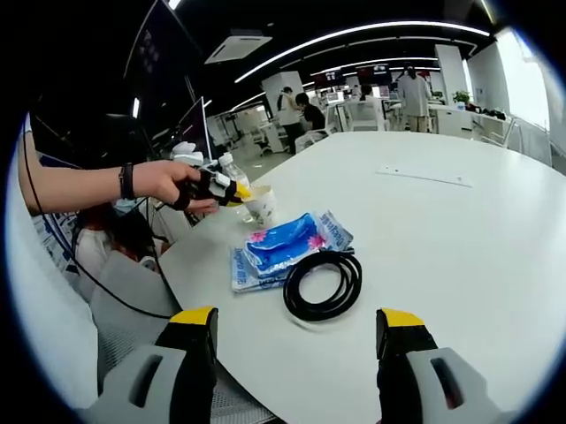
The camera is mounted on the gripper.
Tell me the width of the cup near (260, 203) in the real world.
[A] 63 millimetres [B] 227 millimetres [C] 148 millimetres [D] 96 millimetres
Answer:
A
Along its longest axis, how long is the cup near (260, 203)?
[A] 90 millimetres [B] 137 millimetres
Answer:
A
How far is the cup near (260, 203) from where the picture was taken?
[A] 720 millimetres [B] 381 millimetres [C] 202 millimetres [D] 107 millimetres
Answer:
B
